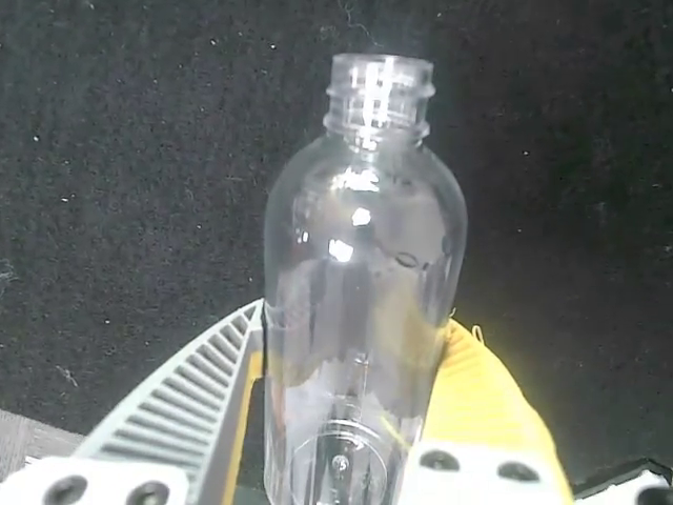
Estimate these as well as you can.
Depth estimate for the surface at (67, 478), please. I need it in cm. Leave out the unit.
7.0

For the log: distance between the surface at (226, 210) and the surface at (547, 284) in cm? Leave out the unit.
11.9

How far does the camera sit from the surface at (574, 97) in cm? Leave out the unit.
15.1

